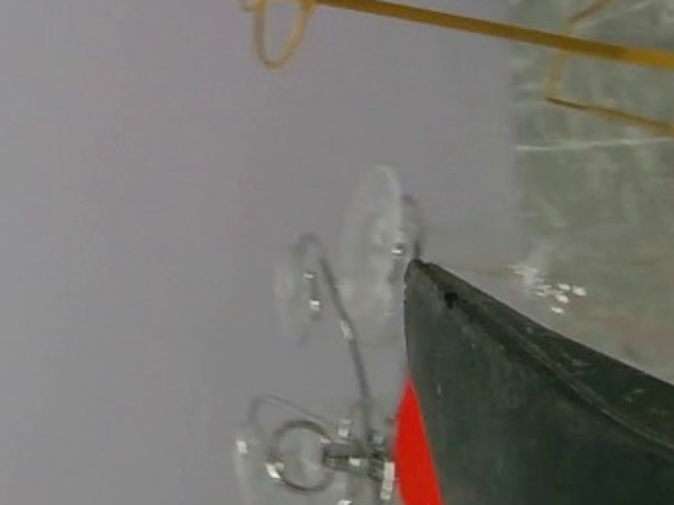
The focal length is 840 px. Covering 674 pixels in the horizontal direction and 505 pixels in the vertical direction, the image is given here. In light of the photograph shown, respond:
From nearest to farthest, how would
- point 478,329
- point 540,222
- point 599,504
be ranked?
point 599,504, point 478,329, point 540,222

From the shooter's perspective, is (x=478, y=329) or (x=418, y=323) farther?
(x=418, y=323)

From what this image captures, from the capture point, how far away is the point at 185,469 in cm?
70.5

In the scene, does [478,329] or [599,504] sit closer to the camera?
[599,504]

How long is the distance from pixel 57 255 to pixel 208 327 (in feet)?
0.477

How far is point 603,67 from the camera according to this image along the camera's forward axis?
0.777 metres

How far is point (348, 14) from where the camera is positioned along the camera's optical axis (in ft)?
2.770

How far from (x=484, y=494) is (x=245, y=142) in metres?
0.680

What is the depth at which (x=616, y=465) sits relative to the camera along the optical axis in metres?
0.082

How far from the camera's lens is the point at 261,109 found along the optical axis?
787 millimetres

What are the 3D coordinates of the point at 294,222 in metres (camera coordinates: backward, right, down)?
(-0.782, -0.041, -0.028)

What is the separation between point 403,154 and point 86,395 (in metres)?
0.378

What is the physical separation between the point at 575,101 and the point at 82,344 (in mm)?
494

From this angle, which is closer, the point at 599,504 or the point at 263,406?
the point at 599,504

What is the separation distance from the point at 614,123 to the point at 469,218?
16.3 centimetres

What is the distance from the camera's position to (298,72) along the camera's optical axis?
0.810m

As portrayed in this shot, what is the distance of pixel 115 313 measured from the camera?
27.64 inches

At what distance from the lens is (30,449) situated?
2.151 ft

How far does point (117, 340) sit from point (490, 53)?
1.606ft

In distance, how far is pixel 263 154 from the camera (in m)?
0.780

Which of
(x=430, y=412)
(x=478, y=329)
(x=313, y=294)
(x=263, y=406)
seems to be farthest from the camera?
(x=263, y=406)

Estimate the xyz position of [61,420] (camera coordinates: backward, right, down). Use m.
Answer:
(-0.670, -0.225, 0.138)

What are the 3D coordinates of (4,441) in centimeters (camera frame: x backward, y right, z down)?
(-64.9, -26.4, 15.2)
